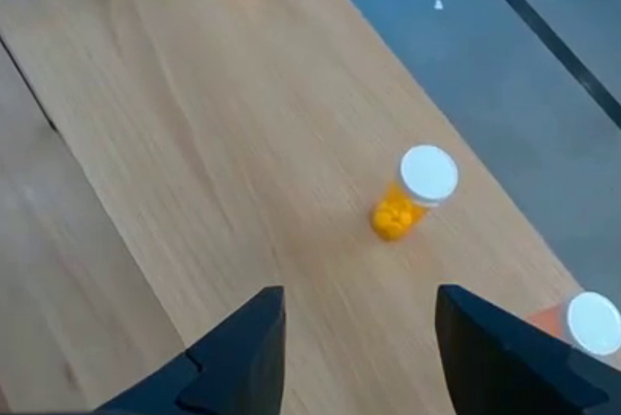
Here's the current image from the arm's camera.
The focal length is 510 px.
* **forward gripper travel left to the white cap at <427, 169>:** 0.121 m.
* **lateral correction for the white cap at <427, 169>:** Right.
